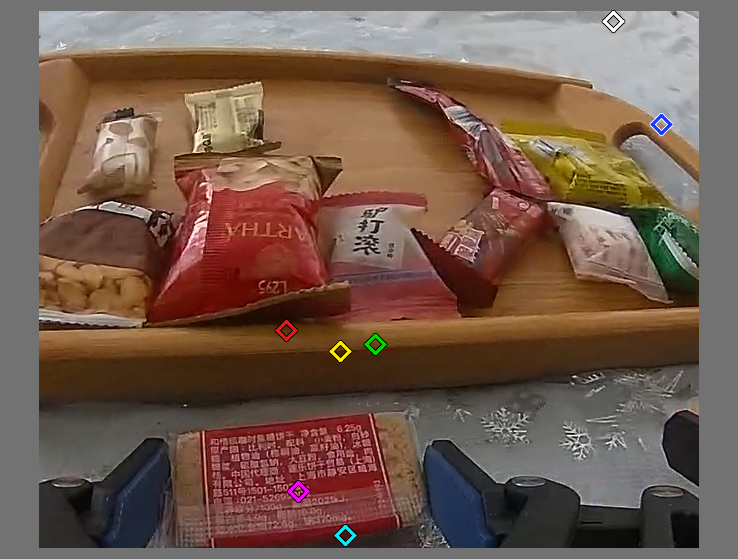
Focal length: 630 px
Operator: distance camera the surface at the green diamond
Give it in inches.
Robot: about 7.1 inches
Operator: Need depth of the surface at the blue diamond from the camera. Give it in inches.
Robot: about 13.6 inches
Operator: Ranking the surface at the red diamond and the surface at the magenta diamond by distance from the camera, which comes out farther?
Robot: the surface at the red diamond
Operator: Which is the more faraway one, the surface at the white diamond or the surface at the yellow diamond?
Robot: the surface at the white diamond
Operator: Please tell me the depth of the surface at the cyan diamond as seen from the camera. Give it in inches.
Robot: about 5.5 inches
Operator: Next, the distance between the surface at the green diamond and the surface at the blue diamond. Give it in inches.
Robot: about 10.4 inches
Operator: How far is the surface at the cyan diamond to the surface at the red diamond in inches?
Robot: about 2.4 inches
